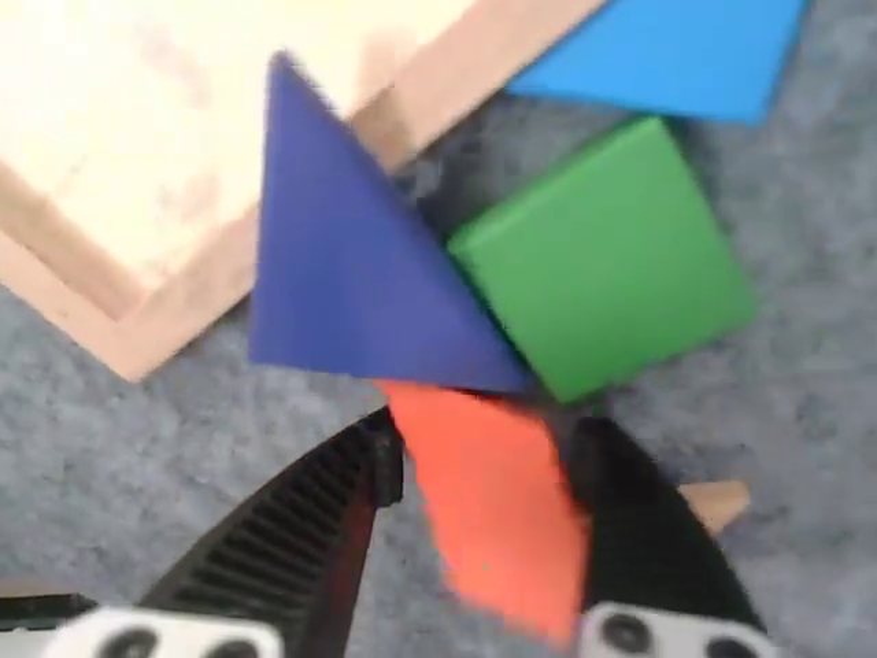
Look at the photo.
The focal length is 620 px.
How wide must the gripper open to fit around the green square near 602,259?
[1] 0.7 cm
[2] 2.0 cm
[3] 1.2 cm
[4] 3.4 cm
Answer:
4
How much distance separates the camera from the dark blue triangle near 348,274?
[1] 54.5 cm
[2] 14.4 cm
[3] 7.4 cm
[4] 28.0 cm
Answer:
3
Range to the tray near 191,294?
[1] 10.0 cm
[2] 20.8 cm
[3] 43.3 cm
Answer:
1
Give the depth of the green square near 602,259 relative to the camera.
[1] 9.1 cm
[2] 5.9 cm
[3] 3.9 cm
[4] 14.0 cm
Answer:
1
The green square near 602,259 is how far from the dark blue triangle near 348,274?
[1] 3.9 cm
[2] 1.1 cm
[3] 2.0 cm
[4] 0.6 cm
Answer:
1
